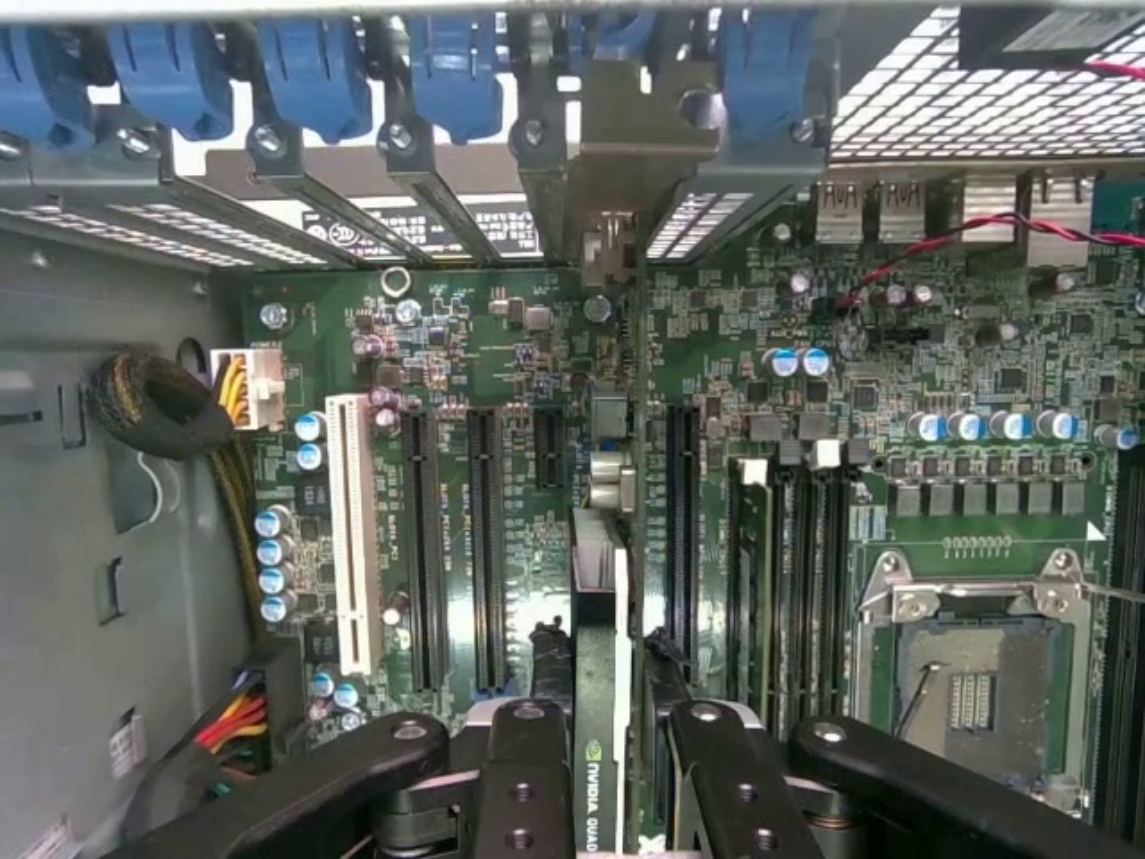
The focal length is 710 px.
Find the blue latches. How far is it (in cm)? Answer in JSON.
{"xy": [313, 72], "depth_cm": 9.2}
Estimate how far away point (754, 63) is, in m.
0.092
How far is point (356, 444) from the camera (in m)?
0.212
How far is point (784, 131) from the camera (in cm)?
10.5
